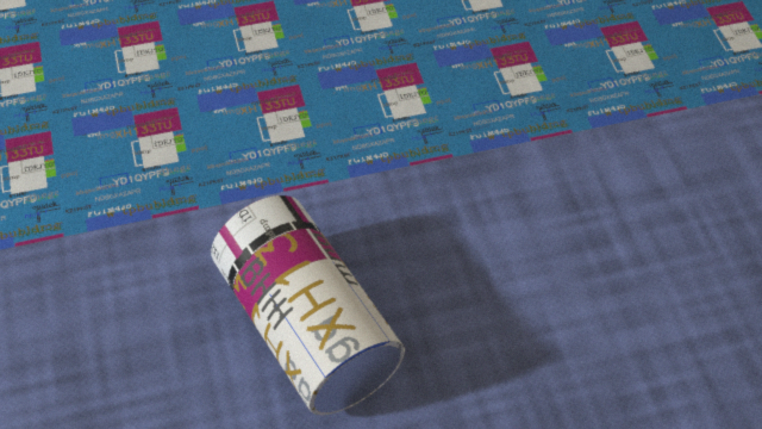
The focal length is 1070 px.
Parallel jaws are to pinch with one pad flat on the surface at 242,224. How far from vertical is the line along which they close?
23°
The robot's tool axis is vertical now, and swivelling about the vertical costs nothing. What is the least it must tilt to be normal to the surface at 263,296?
49°
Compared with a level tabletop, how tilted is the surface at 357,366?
90°
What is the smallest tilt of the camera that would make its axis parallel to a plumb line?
35°
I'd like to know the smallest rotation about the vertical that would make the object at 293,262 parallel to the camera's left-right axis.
57°
